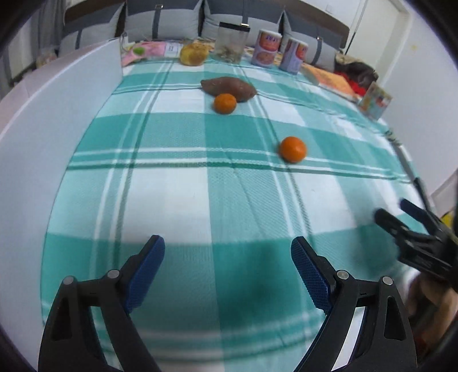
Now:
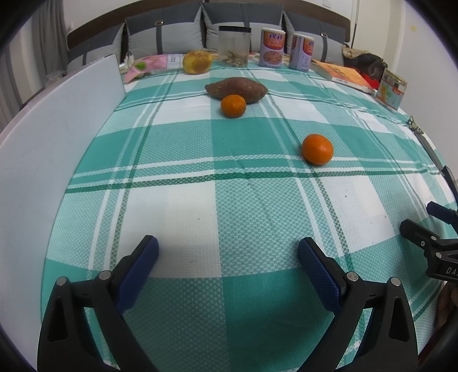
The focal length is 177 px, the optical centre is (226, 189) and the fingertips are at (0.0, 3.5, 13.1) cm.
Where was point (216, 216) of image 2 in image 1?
[208, 196]
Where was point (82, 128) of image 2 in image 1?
[83, 108]
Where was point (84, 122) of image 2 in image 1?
[86, 103]
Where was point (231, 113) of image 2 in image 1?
[222, 109]
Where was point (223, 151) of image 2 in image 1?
[214, 143]
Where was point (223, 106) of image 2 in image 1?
[216, 103]
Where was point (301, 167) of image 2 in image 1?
[277, 163]
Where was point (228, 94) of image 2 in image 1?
[222, 92]
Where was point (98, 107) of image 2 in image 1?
[100, 89]
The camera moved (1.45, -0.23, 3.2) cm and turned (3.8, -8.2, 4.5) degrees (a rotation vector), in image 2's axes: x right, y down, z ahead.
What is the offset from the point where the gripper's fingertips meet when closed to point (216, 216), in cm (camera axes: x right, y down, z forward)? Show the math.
In image 1: (208, 196)
Lens distortion: small
Corrected for the turn = (208, 196) rotated by (-3.8, 8.2, -4.5) degrees = (234, 208)
Shift in x = 234 − 216 = 18 px
Pixels from centre = 234 − 226 = 8 px
Depth = (focal length × move right − pixels from centre × move ahead) ÷ shift = (177 × 1.45 − 8 × 3.2) ÷ 18 = (256.65 − 25.6) ÷ 18 = 231.05 ÷ 18 = 12.8 cm
Right of the camera = (x − centre x) × depth ÷ focal length = (216 − 226) × 12.8 ÷ 177 = -0.7 cm
Down from the camera = (y − centre y) × depth ÷ focal length = (216 − 189) × 12.8 ÷ 177 = 2.0 cm
Offset = (right, down, depth) − fingertips = (-0.7, 2.0, 12.8) − (0.0, 3.5, 13.1) = (-0.7, -1.5, -0.3) cm
Is that point where the fingertips would close? maybe
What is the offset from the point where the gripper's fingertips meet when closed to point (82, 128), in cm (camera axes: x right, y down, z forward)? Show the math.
In image 1: (83, 108)
Lens distortion: large, but it mostly cancels out here
Corrected for the turn = (83, 108) rotated by (-3.8, 8.2, -4.5) degrees = (119, 138)
Shift in x = 119 − 82 = 37 px
Pixels from centre = 119 − 226 = -107 px
Depth = (focal length × move right − pixels from centre × move ahead) ÷ shift = (177 × 1.45 − (-107) × 3.2) ÷ 37 = (256.65 − (-342.4)) ÷ 37 = 599.05 ÷ 37 = 16.2 cm
Right of the camera ≈ -18.7 cm
Down from the camera ≈ -7.9 cm
Offset = (right, down, depth) − fingertips = (-18.7, -7.9, 16.2) − (0.0, 3.5, 13.1) = (-18.7, -11.4, 3.1) cm
Is that point where the fingertips would close? no
